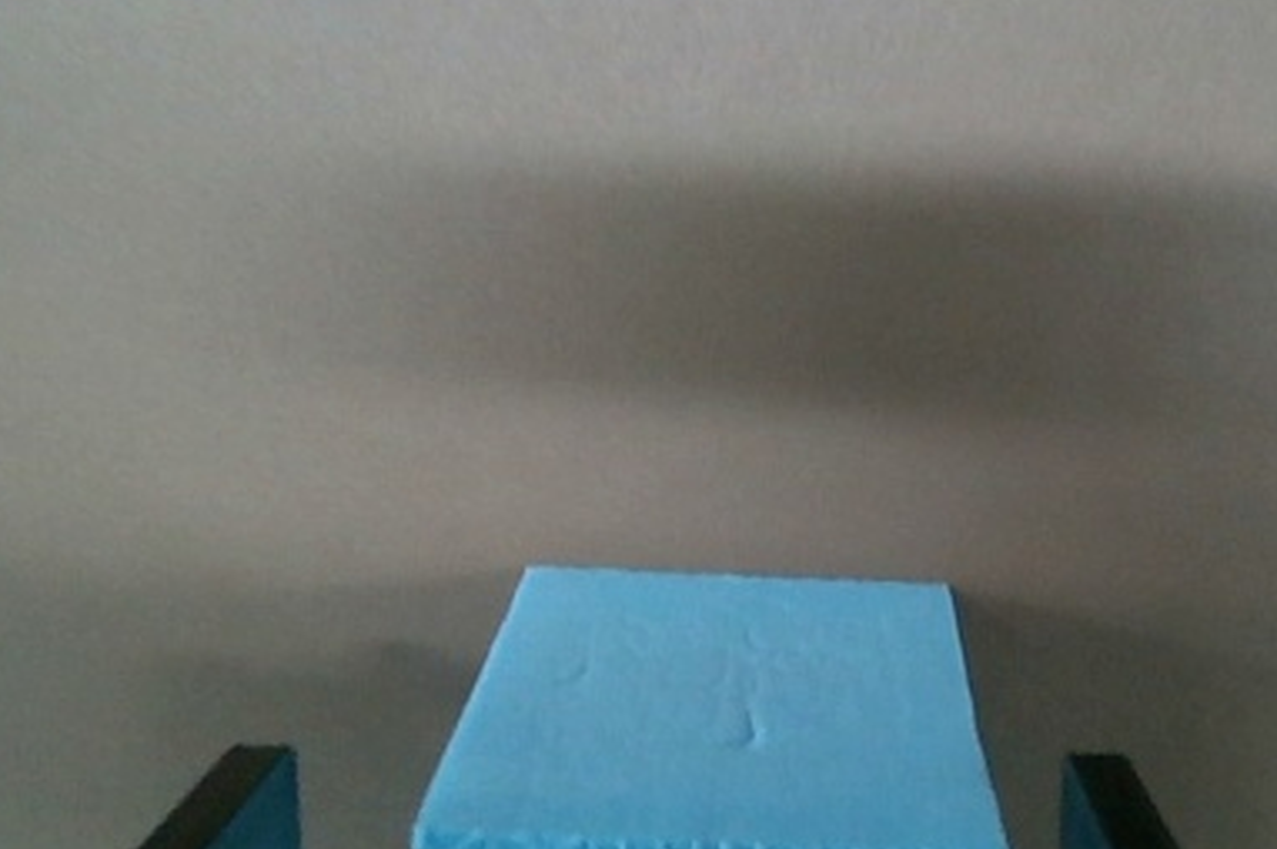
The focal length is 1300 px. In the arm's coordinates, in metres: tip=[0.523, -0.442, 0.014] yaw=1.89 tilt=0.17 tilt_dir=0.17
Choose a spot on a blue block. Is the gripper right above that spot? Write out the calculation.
Blue block: pixel (707, 810)
Spot straight below the gripper: (684, 778)
Error right in the picture: about 0.005 m
Error up in the picture: about 0.018 m, after correcting for the viewing angle (in raw pixels, the point is below the landing spot)
Picture right, in the arm's axes = (cos(yaw), sin(yaw)) = (cos(1.89), sin(1.89)) = (-0.314, 0.949)
Picture up, in the arm's axes = (-sin(yaw), cos(yaw)) = (-0.949, -0.314)
Move = error right * picture right + error up * picture up = 0.005 * (-0.314, 0.949) + 0.018 * (-0.949, -0.314) = (-0.019, -0.001) m
Goal = tip + move = (0.523, -0.442) + (-0.019, -0.001) = (0.504, -0.443) m
Length of the move = sqrt((-0.019)^2 + (-0.001)^2) = 0.019 m
Lined up (within 0.02 m)? 0.019 < 0.02, so yes
